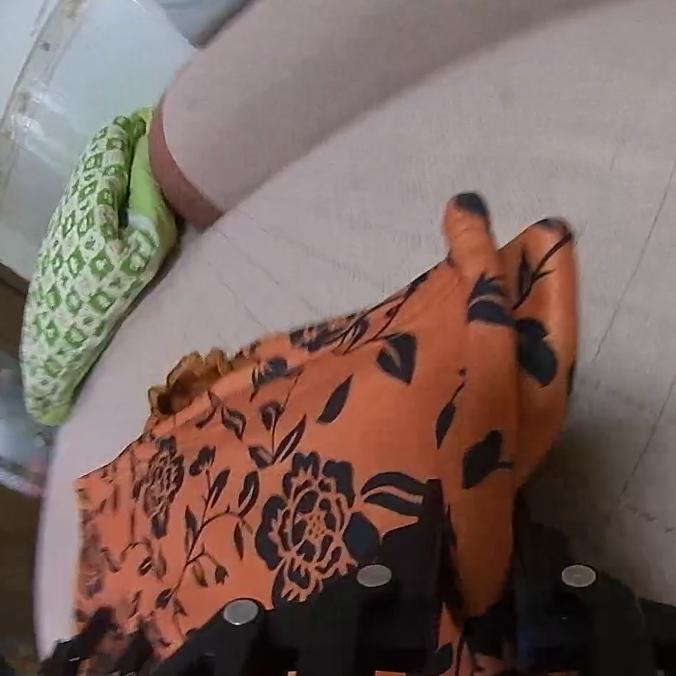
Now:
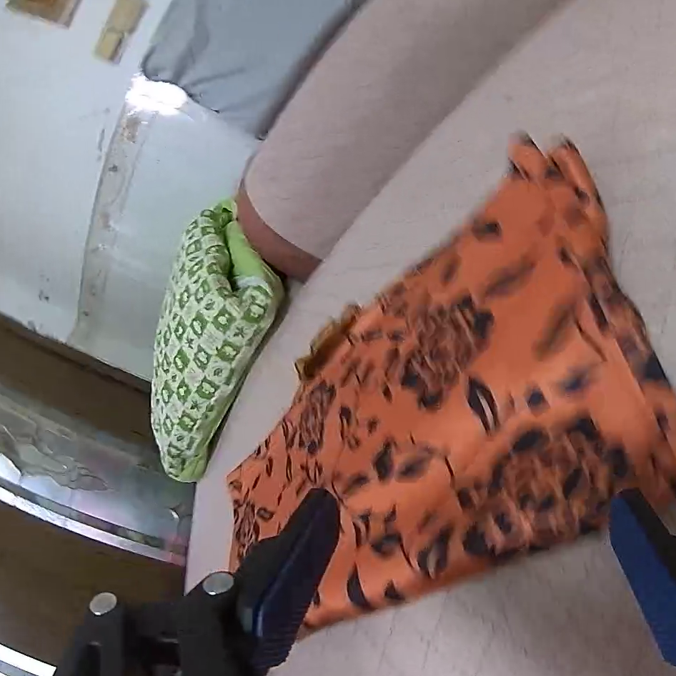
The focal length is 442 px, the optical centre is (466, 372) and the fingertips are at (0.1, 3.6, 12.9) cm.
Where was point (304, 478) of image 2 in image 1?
[148, 558]
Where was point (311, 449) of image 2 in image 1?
[155, 527]
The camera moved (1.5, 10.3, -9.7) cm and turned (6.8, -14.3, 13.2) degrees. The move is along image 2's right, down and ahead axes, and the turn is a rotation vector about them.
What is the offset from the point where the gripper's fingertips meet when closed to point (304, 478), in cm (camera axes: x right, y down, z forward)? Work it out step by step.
In image 1: (148, 558)
Lens distortion: too large to triangulate
Depth by eye: about 32.6 cm
Right of the camera: about -12.8 cm
Down from the camera: about 8.4 cm
From the fingertips = (right, down, depth) - fingertips = (-12.8, 8.4, 32.6) - (0.1, 3.6, 12.9) = (-12.9, 4.8, 19.7) cm
Between the fingers? no
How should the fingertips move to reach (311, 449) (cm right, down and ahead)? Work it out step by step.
In image 1: (155, 527)
Lens distortion: too large to triangulate
Depth by eye: about 33.9 cm
Right of the camera: about -12.5 cm
Down from the camera: about 6.3 cm
From the fingertips = (right, down, depth) - fingertips = (-12.5, 6.3, 33.9) - (0.1, 3.6, 12.9) = (-12.6, 2.7, 21.0) cm
Between the fingers? no
